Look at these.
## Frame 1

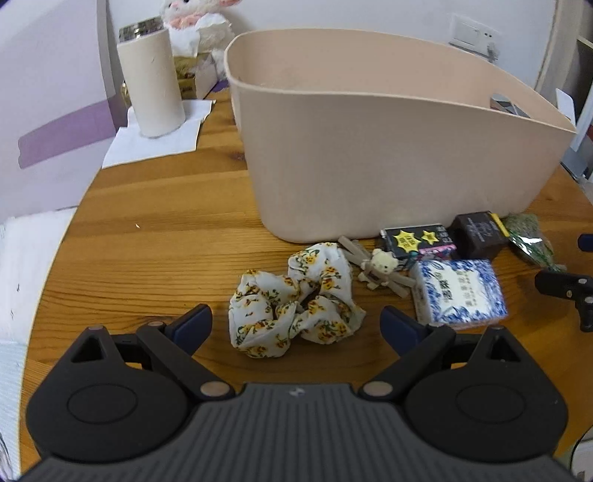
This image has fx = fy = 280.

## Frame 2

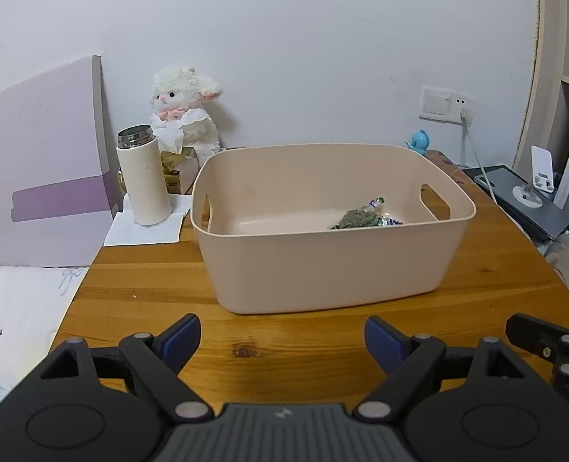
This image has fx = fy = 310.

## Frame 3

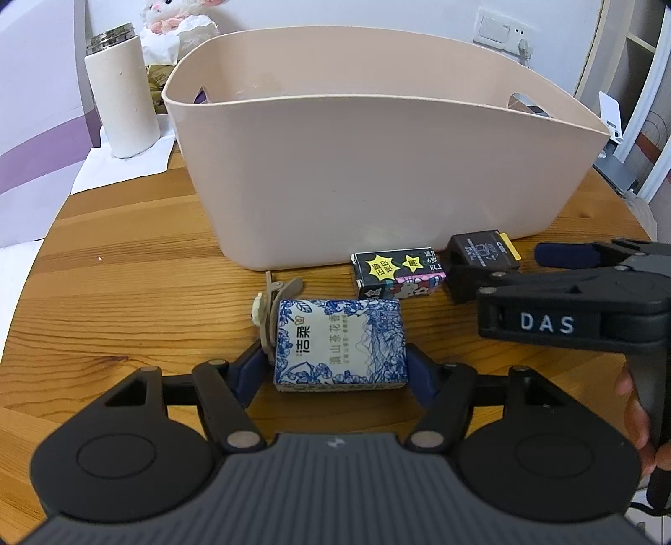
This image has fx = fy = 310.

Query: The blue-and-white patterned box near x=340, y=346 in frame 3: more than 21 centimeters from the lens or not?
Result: no
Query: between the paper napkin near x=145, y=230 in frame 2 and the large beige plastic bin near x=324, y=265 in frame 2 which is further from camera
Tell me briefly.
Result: The paper napkin is more distant.
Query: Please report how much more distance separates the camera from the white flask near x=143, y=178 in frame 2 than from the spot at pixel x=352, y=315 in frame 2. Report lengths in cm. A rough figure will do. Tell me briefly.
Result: 10 centimeters farther.
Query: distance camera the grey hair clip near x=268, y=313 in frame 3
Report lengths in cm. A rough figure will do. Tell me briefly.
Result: Estimated at 16 centimeters.
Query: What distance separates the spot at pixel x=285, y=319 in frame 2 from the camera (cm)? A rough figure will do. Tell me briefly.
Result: Roughly 33 centimeters from the viewpoint.
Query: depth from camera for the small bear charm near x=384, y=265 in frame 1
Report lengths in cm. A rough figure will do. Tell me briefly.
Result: Looks like 17 centimeters.
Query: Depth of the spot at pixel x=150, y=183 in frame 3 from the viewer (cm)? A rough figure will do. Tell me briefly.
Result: Roughly 26 centimeters from the viewpoint.
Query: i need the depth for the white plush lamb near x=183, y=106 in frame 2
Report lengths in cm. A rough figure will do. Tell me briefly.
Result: Its depth is about 58 centimeters.
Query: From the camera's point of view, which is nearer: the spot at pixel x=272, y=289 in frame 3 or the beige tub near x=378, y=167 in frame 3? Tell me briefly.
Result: That's the beige tub near x=378, y=167 in frame 3.
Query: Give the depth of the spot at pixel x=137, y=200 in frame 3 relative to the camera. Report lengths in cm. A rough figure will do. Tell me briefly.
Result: It's 24 centimeters away.
